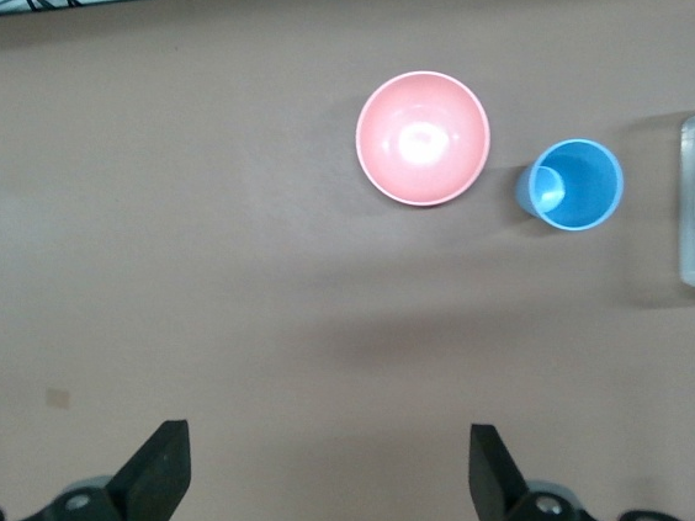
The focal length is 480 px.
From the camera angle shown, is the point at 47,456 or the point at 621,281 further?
the point at 47,456

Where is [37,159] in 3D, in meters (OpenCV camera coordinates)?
(-0.369, -0.121, 0.578)

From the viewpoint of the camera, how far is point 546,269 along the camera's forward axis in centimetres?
54.3

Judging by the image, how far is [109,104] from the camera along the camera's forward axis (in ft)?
1.852

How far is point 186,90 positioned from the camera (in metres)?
0.556

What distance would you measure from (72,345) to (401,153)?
464 millimetres

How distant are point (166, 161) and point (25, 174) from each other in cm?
17.6

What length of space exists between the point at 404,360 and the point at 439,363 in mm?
41

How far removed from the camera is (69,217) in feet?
1.910

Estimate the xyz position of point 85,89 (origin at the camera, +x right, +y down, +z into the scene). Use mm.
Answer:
(-306, -200, 565)

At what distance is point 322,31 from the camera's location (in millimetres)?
536

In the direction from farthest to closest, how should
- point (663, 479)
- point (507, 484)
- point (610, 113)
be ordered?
point (663, 479) > point (610, 113) > point (507, 484)

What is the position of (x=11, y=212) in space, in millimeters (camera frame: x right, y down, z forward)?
(-406, -58, 587)

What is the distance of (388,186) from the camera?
51.4 centimetres

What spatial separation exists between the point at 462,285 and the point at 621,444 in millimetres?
273

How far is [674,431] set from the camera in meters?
0.549

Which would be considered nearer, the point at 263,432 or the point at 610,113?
the point at 610,113

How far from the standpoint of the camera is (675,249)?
52.9cm

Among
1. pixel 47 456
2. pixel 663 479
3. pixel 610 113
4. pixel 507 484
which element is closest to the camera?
pixel 507 484

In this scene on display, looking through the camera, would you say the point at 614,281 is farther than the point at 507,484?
Yes

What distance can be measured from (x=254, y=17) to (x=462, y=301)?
40.2 cm

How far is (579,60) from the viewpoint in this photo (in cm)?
51.7

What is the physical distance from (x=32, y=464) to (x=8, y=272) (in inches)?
9.76
